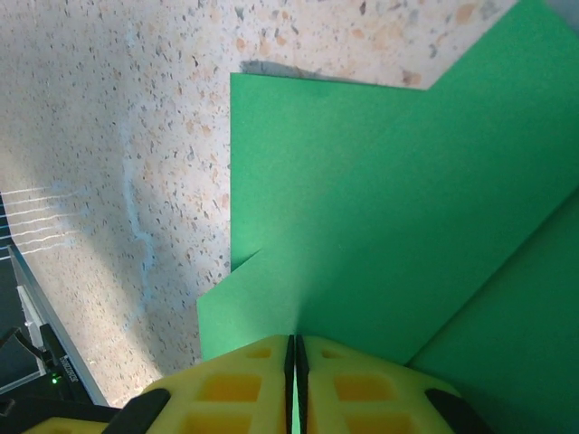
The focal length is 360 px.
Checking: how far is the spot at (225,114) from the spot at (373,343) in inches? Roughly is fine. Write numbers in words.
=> three inches
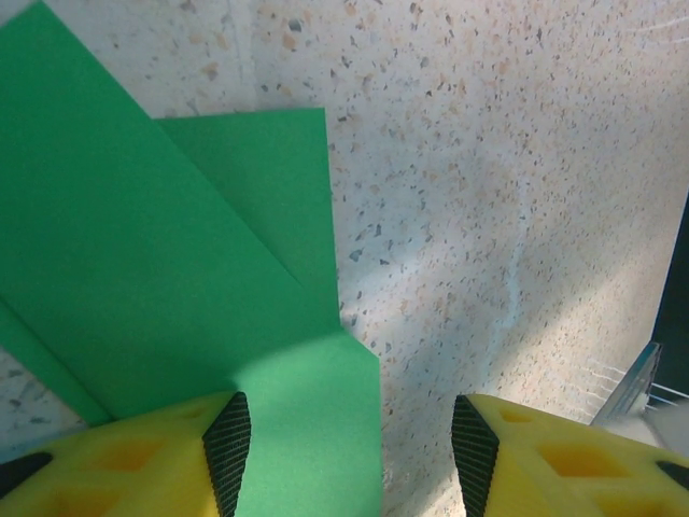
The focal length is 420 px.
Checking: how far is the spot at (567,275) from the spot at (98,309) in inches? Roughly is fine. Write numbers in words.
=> nine inches
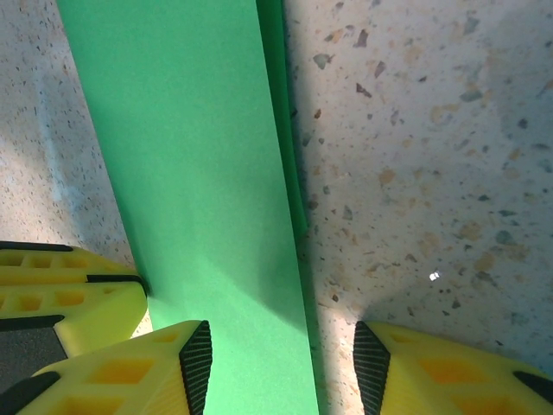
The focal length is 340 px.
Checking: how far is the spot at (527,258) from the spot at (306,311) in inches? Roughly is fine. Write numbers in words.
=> two inches
